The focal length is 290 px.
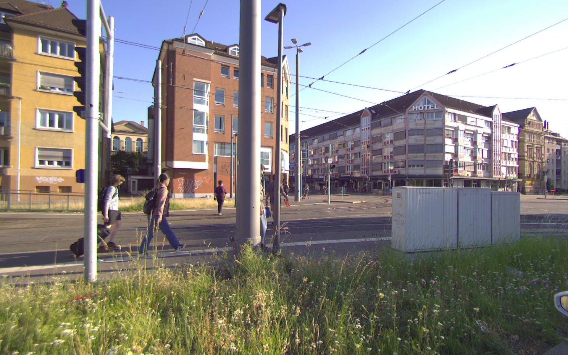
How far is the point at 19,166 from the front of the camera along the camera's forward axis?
25.6 meters

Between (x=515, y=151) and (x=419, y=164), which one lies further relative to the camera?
(x=515, y=151)

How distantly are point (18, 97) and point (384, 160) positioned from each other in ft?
193

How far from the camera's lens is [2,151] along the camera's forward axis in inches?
1064

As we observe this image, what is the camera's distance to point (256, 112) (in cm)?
448

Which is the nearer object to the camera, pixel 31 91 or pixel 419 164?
pixel 31 91

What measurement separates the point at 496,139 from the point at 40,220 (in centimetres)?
8003

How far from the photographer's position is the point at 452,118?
58145mm

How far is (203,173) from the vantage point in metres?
34.9

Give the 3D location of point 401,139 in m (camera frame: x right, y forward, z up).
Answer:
(23.55, 59.75, 7.98)

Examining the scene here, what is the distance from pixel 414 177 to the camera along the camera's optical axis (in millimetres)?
66088

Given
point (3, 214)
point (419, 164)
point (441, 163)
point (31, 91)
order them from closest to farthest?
point (3, 214), point (31, 91), point (441, 163), point (419, 164)

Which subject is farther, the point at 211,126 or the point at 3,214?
the point at 211,126

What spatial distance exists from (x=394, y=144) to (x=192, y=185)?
143ft

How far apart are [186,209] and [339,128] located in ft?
222

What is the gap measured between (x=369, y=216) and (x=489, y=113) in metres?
68.4

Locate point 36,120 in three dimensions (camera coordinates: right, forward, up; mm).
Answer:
(-22488, 26280, 5131)

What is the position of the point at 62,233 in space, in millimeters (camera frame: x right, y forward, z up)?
(-6037, 7855, -1392)

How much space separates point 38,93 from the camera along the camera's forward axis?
2617cm

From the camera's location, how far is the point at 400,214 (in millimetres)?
5030

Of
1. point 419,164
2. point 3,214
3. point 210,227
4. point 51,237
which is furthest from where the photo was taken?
point 419,164

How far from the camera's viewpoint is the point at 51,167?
26.6 metres

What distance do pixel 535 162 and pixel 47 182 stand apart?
336 feet
